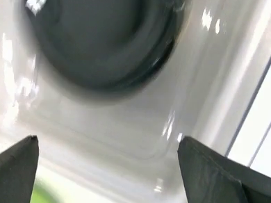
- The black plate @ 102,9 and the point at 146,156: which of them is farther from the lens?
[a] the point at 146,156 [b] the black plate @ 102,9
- a
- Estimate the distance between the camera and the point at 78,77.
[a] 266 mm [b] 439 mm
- a
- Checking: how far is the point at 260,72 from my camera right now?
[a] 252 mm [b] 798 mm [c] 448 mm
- a
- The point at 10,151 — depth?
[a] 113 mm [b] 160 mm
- a
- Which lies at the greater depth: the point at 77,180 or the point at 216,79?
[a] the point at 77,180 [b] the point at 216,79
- a
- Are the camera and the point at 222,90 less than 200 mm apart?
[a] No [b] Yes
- a
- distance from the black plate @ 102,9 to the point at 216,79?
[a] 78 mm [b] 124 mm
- b
